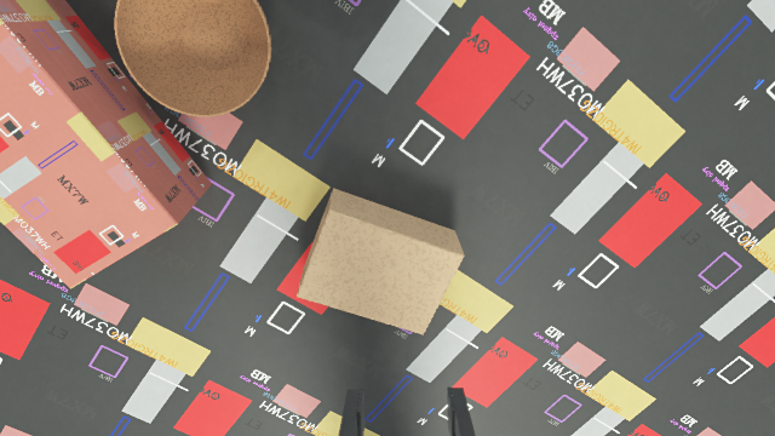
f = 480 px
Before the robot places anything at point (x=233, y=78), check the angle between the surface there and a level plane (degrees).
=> 43
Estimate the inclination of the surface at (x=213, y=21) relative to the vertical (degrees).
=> 90
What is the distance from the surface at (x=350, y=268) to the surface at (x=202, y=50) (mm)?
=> 161
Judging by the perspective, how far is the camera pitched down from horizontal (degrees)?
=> 66
